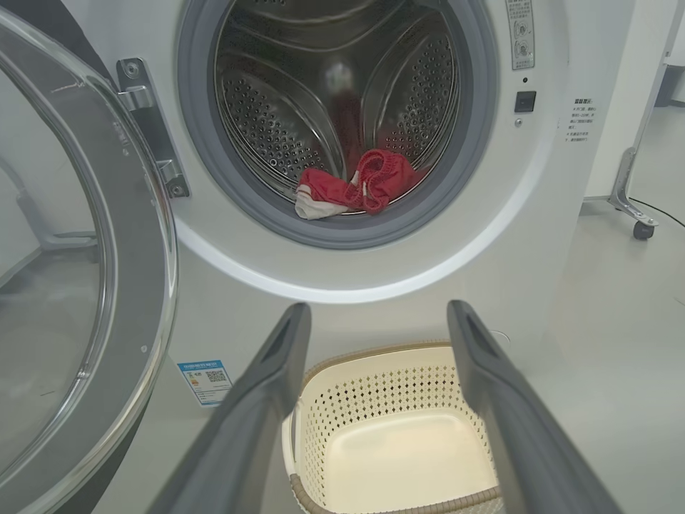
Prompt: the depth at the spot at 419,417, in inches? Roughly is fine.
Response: About 21 in from the camera.

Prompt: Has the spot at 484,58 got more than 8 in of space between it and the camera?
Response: yes

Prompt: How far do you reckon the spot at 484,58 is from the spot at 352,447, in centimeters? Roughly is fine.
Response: Close to 52 cm.

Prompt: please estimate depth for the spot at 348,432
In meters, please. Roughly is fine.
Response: The camera is 0.52 m from the spot at 348,432.

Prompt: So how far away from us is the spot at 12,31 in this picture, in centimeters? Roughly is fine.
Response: Somewhere near 20 cm.

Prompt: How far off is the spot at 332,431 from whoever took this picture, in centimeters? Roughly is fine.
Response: Roughly 51 cm.

